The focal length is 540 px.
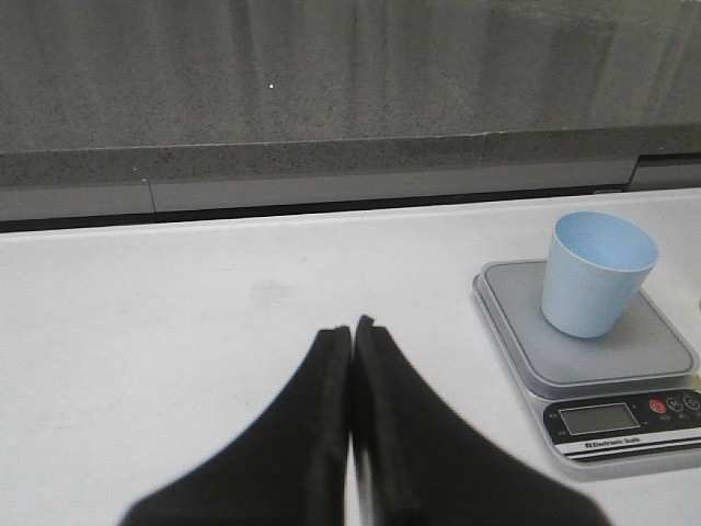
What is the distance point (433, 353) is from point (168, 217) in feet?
1.130

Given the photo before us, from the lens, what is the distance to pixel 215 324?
0.486 m

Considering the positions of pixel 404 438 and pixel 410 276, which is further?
pixel 410 276

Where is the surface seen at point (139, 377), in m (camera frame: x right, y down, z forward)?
(-0.171, 0.112, 0.437)

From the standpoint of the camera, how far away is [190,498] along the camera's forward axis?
0.058 metres

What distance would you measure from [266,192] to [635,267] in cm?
38.4

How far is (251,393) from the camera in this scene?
42.7 cm

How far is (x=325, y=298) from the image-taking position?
51.9 cm

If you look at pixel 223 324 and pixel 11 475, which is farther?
pixel 223 324

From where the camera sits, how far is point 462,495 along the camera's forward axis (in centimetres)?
5.9

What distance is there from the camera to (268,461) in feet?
0.220

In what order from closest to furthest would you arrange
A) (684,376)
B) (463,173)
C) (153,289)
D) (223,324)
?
(684,376), (223,324), (153,289), (463,173)

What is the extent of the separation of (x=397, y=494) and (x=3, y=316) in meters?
0.532

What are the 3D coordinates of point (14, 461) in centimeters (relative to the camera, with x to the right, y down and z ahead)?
(-23.4, 15.5, 37.5)

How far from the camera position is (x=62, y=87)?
25.98 inches

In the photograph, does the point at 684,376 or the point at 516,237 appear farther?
the point at 516,237

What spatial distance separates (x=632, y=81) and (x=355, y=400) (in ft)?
2.629

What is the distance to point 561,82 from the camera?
743 mm

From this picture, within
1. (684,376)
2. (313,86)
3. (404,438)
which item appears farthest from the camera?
(313,86)

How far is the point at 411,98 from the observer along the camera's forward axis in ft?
2.222

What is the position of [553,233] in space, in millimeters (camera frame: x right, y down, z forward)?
(155, -4, 412)

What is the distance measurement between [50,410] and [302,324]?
20.6cm

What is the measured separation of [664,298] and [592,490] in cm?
24.7
